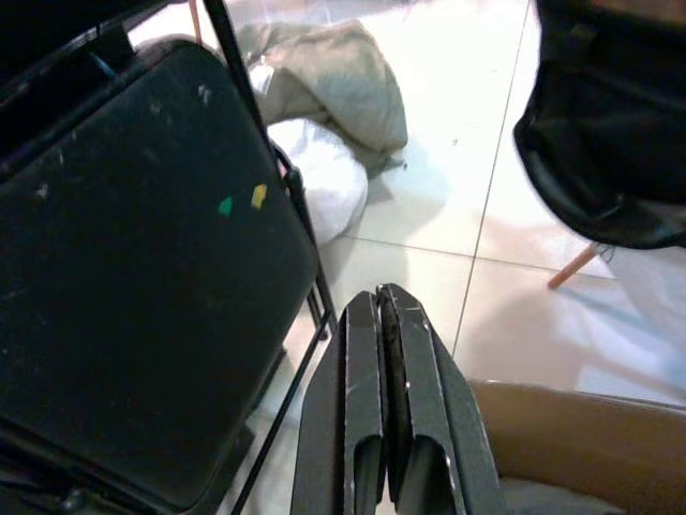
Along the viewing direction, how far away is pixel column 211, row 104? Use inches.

18.0

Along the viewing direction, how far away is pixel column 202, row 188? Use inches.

17.8

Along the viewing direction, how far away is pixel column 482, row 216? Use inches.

45.6

